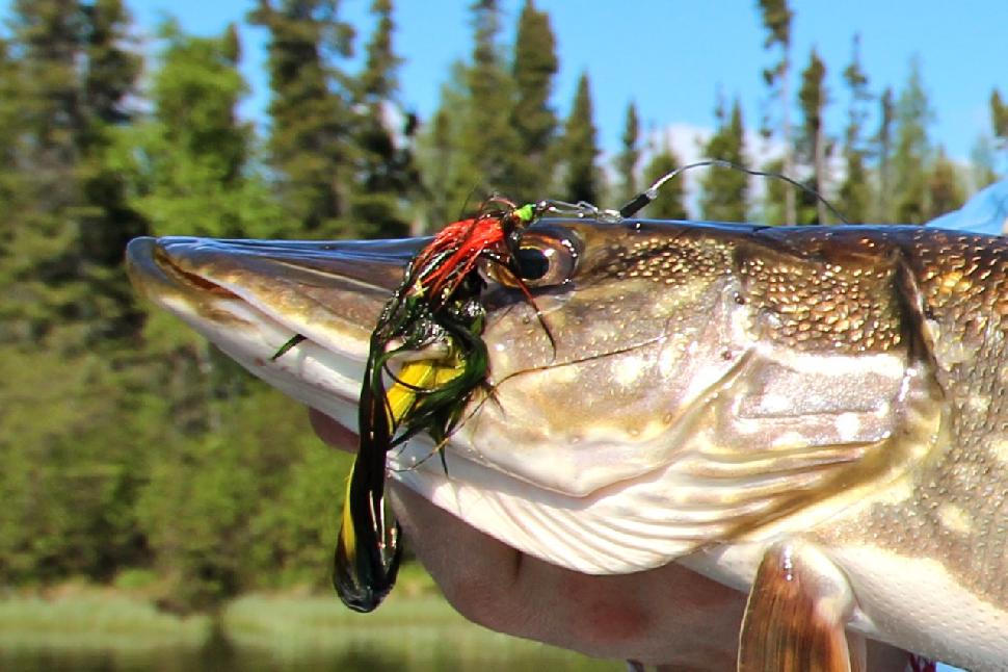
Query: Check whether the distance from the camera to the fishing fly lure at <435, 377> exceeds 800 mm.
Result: no
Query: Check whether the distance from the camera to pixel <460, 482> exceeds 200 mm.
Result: yes
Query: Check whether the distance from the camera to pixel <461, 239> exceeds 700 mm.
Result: no
